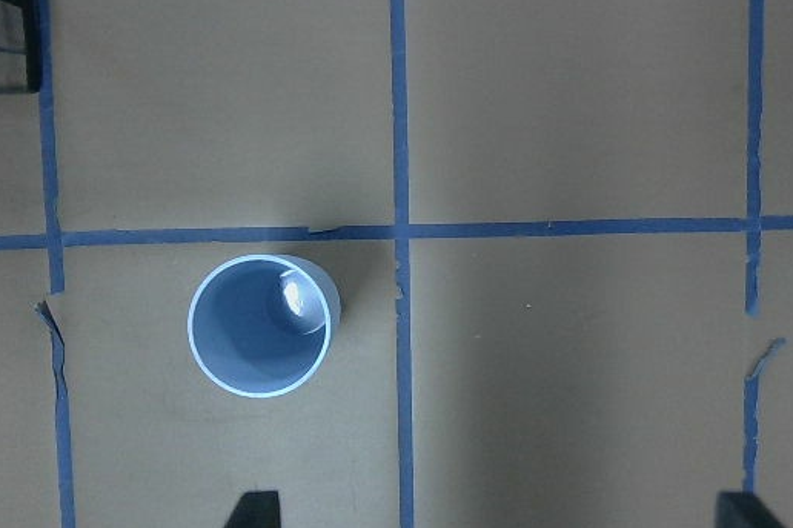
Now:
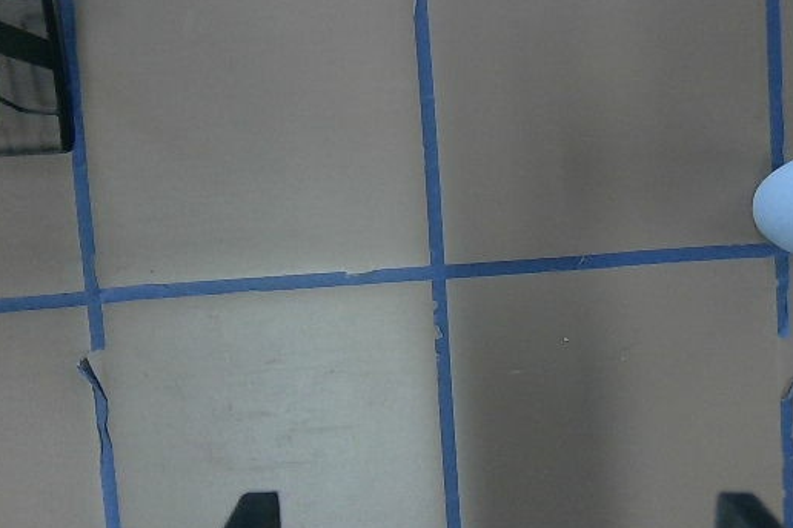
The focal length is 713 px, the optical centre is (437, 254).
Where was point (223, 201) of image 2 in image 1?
[188, 149]
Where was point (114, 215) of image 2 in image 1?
[78, 158]
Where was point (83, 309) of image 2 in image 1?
[44, 251]
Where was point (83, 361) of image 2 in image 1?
[42, 304]
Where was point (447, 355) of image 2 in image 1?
[408, 316]
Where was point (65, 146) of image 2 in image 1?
[31, 86]
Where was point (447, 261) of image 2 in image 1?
[412, 221]
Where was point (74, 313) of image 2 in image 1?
[35, 255]
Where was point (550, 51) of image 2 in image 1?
[526, 11]
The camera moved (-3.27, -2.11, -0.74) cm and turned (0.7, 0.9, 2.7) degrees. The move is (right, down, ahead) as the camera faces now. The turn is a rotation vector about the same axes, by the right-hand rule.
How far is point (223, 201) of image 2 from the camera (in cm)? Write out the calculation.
In image 1: (188, 149)
Lens distortion: small
Corrected for the turn = (188, 149) rotated by (-0.7, -0.9, -2.7) degrees = (171, 169)
Shift in x = 171 - 223 = -52 px
Pixels from centre = 171 - 437 = -266 px
Depth = (focal length * move right - pixels from centre * move ahead) / shift = (713 * (-3.27) - (-266) * (-0.74)) / (-52) = (-2331.51 - 196.84) / (-52) = -2528.35 / (-52) = 48.6 cm
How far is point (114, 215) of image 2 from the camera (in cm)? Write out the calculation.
In image 1: (78, 158)
Lens distortion: small
Corrected for the turn = (78, 158) rotated by (-0.7, -0.9, -2.7) degrees = (60, 183)
Shift in x = 60 - 114 = -54 px
Pixels from centre = 60 - 437 = -377 px
Depth = (focal length * move right - pixels from centre * move ahead) / shift = (713 * (-3.27) - (-377) * (-0.74)) / (-54) = (-2331.51 - 278.98) / (-54) = -2610.49 / (-54) = 48.3 cm
